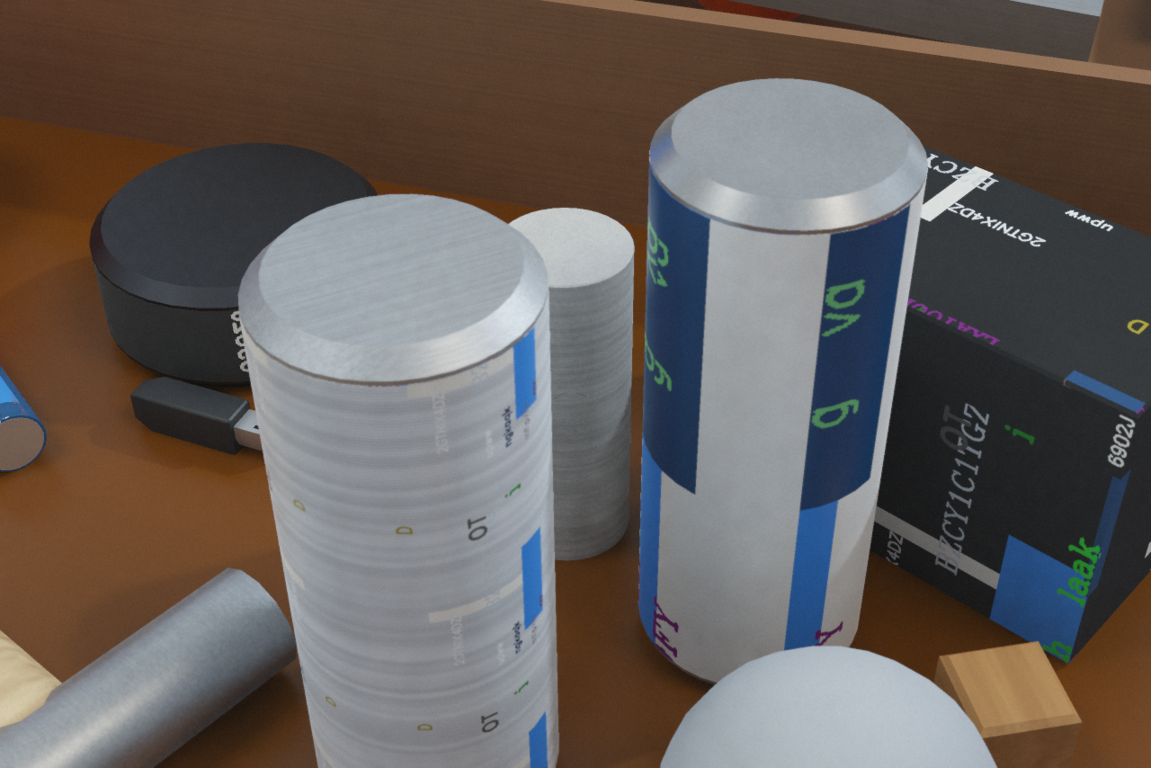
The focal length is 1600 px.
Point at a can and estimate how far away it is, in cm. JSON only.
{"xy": [203, 249], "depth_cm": 45.1}
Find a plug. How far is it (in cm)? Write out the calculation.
Pixel: (196, 415)
Edge pixels: (191, 442), (205, 389)
Span in pixels = sqrt((205 - 191)^2 + (442 - 389)^2) = 55 px
Actual span: about 1.5 cm
Depth = focal length * actual span / span in pixels = 1600 * 1.5 / 55 = 43.6 cm
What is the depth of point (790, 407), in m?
0.312
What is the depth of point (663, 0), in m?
0.643
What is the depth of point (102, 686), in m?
0.339
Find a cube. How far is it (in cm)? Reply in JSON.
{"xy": [1013, 704], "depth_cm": 33.8}
